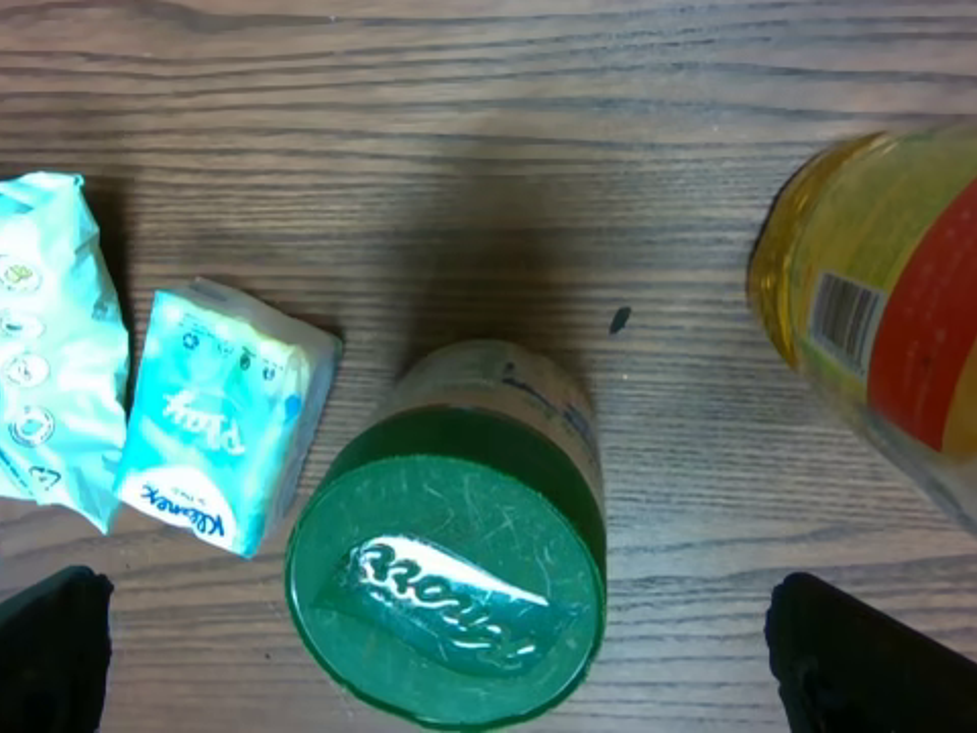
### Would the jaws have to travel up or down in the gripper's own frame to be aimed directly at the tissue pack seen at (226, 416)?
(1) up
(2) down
2

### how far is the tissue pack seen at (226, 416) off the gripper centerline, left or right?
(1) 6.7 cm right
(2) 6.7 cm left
2

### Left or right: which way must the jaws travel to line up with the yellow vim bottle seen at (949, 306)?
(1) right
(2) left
1

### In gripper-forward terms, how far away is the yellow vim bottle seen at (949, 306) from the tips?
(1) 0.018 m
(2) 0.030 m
1

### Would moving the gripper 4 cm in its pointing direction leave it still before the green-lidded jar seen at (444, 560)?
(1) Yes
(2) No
2

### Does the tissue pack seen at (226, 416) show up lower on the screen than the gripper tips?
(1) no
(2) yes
1

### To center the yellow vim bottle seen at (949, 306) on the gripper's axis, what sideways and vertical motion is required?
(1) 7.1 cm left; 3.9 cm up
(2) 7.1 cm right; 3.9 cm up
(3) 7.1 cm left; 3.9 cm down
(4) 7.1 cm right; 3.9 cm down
2

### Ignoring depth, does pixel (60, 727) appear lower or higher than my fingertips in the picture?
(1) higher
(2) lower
2

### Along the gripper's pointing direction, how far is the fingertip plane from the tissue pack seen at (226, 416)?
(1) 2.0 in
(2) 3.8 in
2

